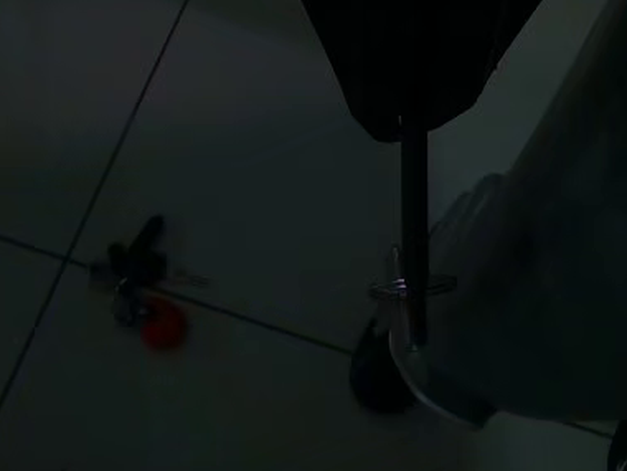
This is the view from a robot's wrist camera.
Operator: What's the z-distance of the surface at 28,290 from the camera? Use inches. Use a full sentence.
Robot: The surface at 28,290 appears at a camera distance of 23.4 inches.
Operator: What's the distance from my viewpoint to the surface at 111,169? Use inches. Use a full sentence.
Robot: Looking through the camera, the surface at 111,169 is about 24.7 inches away.
Operator: Find the depth of the surface at 576,440. Use inches. Use a full sentence.
Robot: Judging by eye, the surface at 576,440 is 22.0 inches from the camera.
